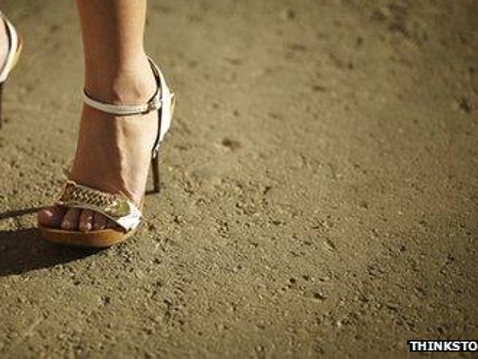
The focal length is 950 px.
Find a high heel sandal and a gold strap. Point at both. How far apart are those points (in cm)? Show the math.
High heel sandal: pixel (109, 200), depth ≈ 88.3 cm
Gold strap: pixel (100, 203), depth ≈ 88.2 cm
Offset across the image ≈ 0.8 cm
Depth offset = 88.3 - 88.2 = 0.1 cm
Total distance = √(offset across the image² + depth offset²) = √(0.8² + 0.1²) = 0.8 cm
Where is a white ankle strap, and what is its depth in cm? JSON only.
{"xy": [132, 107], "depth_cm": 88.8}
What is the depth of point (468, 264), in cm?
90.3
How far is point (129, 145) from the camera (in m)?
0.897
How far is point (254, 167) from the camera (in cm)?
101.6
